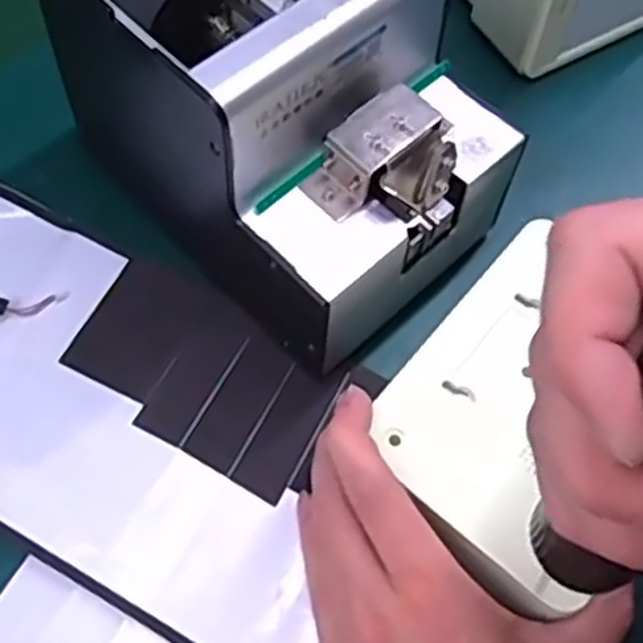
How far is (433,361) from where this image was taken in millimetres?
356

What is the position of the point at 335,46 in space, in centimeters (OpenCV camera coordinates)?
(0.5, -10.4, 31.8)

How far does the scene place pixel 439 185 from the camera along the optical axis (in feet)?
1.18

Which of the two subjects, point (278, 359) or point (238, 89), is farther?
point (278, 359)

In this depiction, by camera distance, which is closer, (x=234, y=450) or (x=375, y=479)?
(x=375, y=479)

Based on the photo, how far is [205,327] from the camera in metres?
0.40

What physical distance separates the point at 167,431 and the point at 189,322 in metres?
0.05

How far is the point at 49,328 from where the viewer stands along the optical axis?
1.334ft

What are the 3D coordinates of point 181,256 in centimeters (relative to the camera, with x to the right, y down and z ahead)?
(-6.9, -3.3, 42.1)

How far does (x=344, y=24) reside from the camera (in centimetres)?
31.7

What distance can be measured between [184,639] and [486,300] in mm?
182

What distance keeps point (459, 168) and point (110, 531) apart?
210mm

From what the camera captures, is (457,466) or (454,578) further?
(457,466)

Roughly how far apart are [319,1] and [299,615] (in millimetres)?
244

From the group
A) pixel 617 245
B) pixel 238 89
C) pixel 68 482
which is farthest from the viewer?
pixel 68 482

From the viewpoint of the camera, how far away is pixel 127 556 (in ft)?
1.18

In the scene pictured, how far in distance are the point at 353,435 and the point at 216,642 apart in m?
0.10

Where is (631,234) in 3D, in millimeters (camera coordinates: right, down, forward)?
(61, -17, 169)

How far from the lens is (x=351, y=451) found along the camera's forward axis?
32.3 cm

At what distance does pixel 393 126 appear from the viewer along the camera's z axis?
343mm

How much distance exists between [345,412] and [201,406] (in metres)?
0.08

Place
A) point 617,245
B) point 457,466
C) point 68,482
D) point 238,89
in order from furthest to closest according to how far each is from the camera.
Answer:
point 68,482, point 457,466, point 238,89, point 617,245

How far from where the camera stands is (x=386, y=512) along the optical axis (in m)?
0.32
